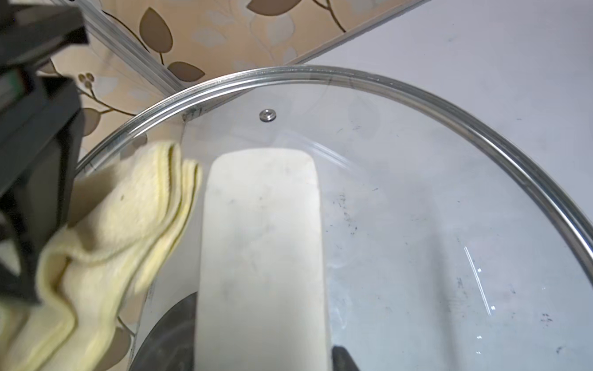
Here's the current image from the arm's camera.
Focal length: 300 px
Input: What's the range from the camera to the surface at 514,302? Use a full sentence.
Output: In this image, the depth of the surface at 514,302 is roughly 28.2 cm.
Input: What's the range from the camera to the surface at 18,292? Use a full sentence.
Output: In this image, the depth of the surface at 18,292 is roughly 9.4 cm.
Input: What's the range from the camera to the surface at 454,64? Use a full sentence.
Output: In this image, the depth of the surface at 454,64 is roughly 40.5 cm.
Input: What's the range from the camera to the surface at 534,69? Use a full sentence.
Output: In this image, the depth of the surface at 534,69 is roughly 35.6 cm.
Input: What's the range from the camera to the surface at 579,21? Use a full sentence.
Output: In this image, the depth of the surface at 579,21 is roughly 35.4 cm.
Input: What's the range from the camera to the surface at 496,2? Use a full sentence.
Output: In this image, the depth of the surface at 496,2 is roughly 41.2 cm.
